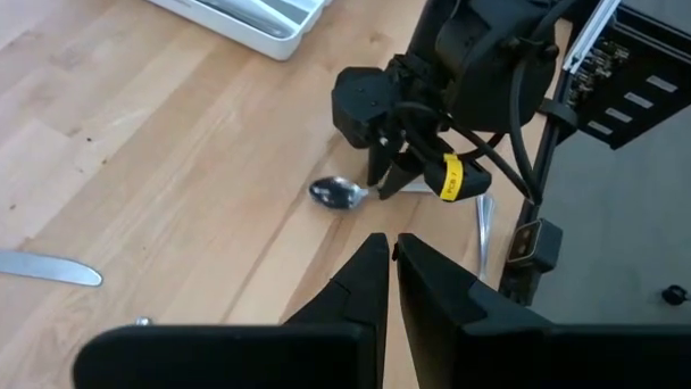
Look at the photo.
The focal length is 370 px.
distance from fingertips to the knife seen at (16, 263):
37.8 centimetres
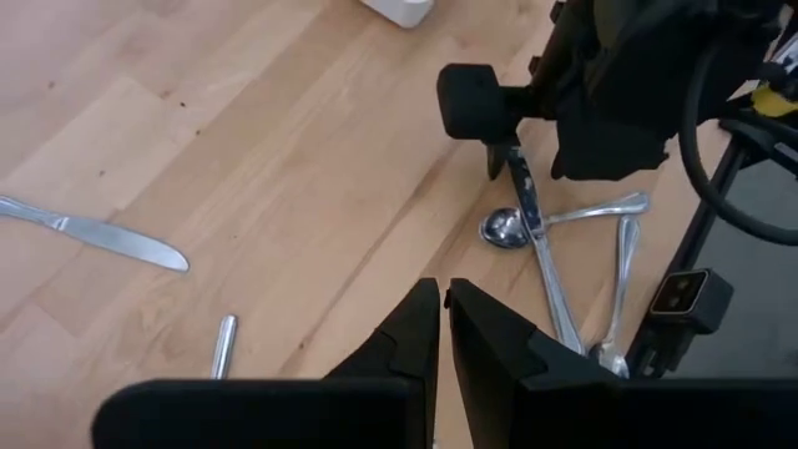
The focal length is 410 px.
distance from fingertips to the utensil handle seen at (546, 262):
27.2 centimetres
